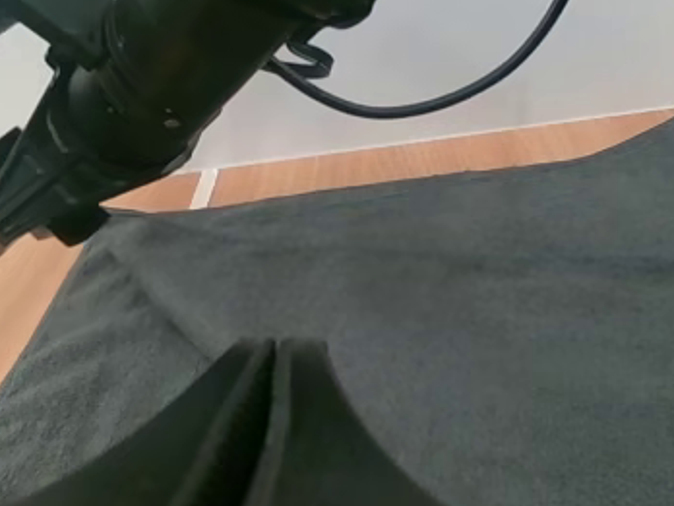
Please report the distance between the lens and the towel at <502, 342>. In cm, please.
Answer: 31.7 cm
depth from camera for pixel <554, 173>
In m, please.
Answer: 0.420 m
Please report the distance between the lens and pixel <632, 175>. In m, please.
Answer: 0.401 m
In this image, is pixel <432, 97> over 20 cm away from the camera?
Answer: yes
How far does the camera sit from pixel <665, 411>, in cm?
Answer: 27.3 cm
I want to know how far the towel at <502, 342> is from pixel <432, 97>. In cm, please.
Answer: 20.4 cm
